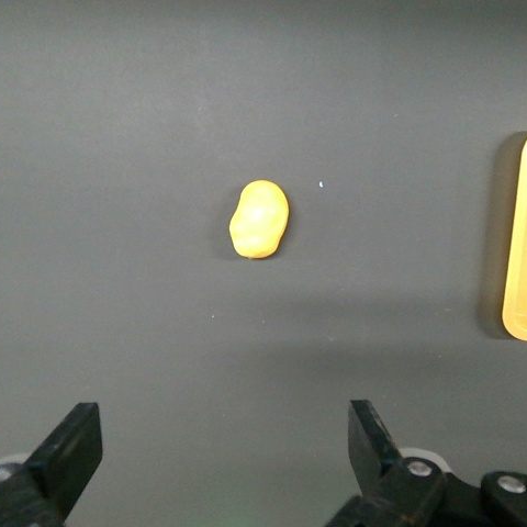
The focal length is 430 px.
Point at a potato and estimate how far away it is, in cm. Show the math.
Location: (260, 219)
Edges: (246, 257), (274, 183)
Size in pixels = sqrt((274 - 246)**2 + (257 - 183)**2) = 79 px
Physical size ~ 9.4 cm
Depth = focal length * physical size / size in pixels = 430 * 9.4 / 79 = 51.2 cm
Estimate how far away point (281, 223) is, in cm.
50.4
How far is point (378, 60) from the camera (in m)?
0.504
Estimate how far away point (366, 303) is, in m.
0.560
